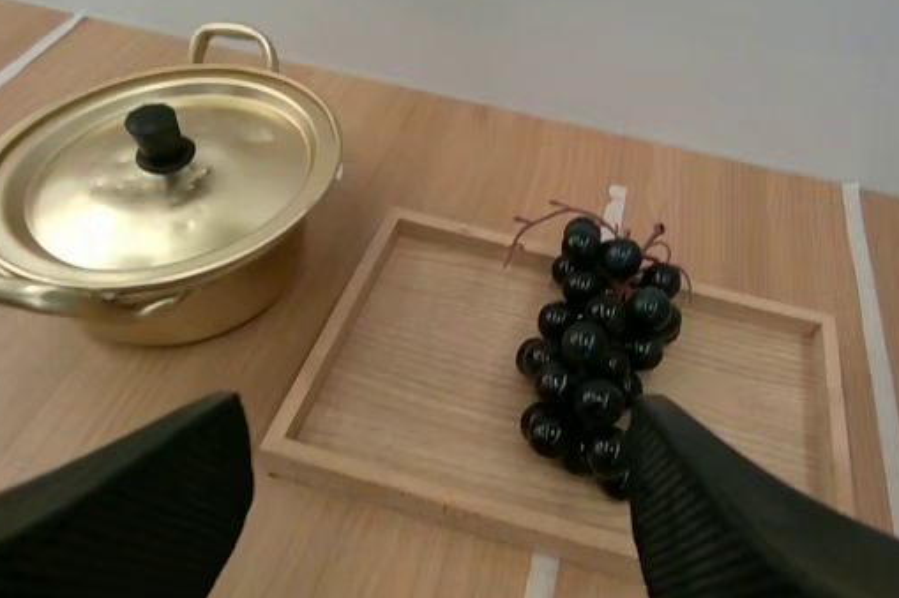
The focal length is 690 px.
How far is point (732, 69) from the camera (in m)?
0.449
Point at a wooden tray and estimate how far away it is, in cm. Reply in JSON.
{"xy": [408, 399], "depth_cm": 33.5}
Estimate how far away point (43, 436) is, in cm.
31.3
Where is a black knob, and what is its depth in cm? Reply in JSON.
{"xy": [165, 152], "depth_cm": 32.5}
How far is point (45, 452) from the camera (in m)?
0.308
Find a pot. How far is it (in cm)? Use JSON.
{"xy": [142, 207], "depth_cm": 31.4}
